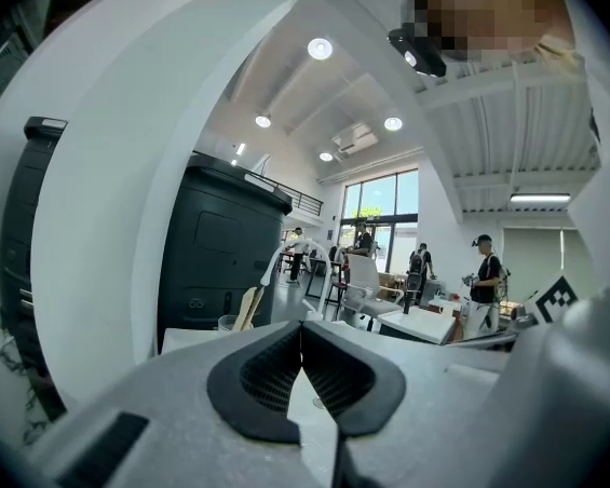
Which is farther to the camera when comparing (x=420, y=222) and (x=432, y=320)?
(x=420, y=222)

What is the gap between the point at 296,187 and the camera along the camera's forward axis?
610.1 cm

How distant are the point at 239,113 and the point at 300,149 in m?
2.587

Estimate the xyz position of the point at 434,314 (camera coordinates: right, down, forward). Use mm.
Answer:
(1064, 584, 1077)

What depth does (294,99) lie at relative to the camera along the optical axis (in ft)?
12.808

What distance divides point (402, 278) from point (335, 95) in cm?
540.6

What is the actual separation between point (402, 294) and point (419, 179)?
167.98 inches

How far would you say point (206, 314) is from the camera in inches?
19.39

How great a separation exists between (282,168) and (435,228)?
207.60 inches

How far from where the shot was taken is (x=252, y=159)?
4.984 metres

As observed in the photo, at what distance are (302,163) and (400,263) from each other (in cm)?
502.5

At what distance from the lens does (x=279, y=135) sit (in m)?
5.148

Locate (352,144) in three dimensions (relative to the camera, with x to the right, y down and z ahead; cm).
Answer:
(149.8, -312.0, 450.5)

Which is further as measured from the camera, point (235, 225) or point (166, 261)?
point (235, 225)

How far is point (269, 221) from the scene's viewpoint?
0.677m

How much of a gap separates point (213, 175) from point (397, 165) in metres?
5.840

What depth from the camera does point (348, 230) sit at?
6118 millimetres

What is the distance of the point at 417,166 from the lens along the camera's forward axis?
4.217 m

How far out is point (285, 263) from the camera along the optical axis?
16.862 feet

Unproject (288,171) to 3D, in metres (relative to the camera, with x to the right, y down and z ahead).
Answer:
(-0.601, -2.742, 5.762)

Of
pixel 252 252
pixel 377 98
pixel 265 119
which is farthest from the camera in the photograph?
pixel 265 119

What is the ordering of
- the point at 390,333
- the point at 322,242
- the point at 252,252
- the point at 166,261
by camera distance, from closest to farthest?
the point at 166,261
the point at 252,252
the point at 390,333
the point at 322,242

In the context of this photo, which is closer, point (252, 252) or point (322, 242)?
point (252, 252)
